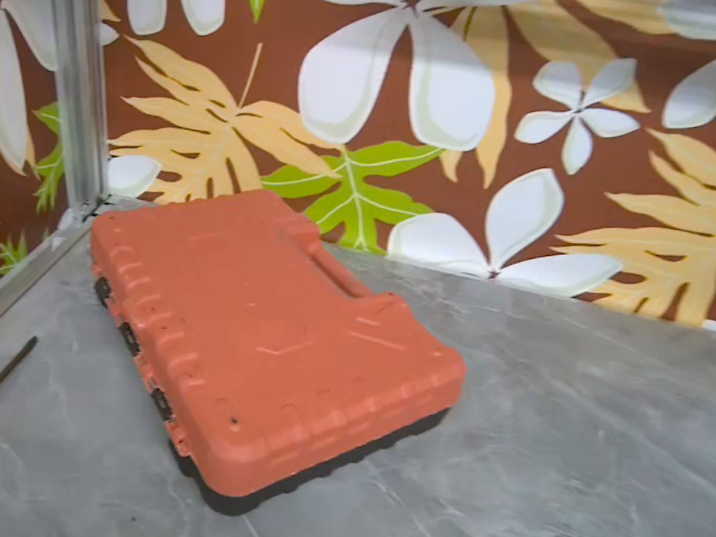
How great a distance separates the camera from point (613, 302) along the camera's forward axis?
624mm

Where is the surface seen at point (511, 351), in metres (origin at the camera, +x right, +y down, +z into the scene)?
(0.125, 0.069, 0.485)

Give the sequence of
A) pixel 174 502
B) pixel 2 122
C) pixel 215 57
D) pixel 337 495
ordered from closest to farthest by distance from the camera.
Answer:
pixel 174 502
pixel 337 495
pixel 2 122
pixel 215 57

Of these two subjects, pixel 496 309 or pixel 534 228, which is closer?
pixel 496 309

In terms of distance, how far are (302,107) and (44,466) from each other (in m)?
0.400

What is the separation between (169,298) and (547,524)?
27.5 cm

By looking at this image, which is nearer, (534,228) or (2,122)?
(2,122)

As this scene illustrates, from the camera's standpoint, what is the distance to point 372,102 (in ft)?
1.767

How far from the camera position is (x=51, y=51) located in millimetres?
480

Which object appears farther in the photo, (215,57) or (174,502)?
(215,57)

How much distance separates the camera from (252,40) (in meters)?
0.514

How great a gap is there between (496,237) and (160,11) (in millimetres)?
409

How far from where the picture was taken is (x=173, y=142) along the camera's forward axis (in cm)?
56.3

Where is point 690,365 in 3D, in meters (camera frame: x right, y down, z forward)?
(0.282, 0.084, 0.531)

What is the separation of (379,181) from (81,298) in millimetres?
326

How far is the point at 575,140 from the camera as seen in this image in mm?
549

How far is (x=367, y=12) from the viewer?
502 mm

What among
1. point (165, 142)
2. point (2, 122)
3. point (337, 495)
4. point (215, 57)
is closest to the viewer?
point (337, 495)

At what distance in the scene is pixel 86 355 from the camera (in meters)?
0.349

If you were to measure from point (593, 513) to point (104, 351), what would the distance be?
347 mm

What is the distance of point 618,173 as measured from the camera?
1.843 ft

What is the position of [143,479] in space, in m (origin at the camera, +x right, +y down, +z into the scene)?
(-0.128, 0.119, 0.284)

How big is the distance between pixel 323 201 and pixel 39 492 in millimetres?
407
